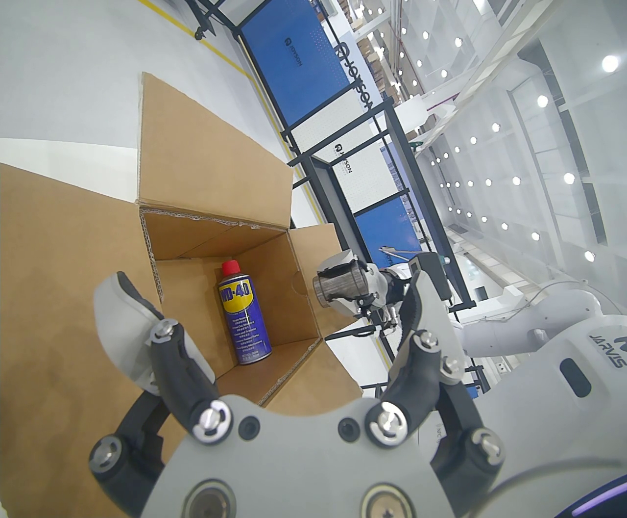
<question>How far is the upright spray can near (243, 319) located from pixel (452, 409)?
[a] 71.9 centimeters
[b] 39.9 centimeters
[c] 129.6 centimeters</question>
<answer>[b]</answer>
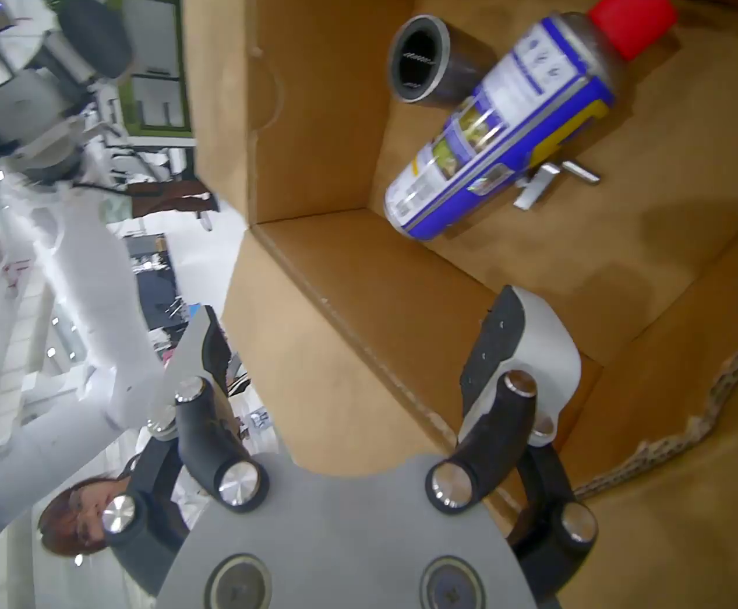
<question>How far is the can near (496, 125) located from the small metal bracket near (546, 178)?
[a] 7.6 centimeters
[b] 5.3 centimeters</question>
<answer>[b]</answer>
